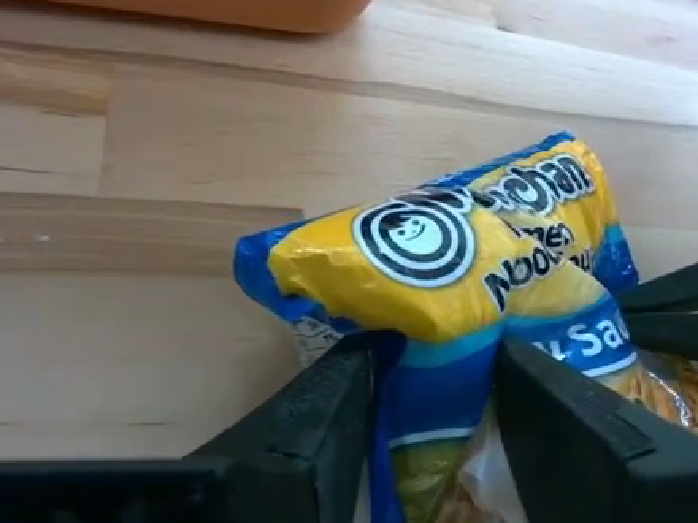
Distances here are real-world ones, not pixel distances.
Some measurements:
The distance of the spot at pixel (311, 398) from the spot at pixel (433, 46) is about 6.4 inches.
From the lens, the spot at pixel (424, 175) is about 6.7 inches away.
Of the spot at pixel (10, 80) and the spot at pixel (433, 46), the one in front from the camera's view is the spot at pixel (10, 80).
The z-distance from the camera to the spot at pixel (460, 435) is 3.9 inches.
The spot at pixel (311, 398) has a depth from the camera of 2.9 inches.
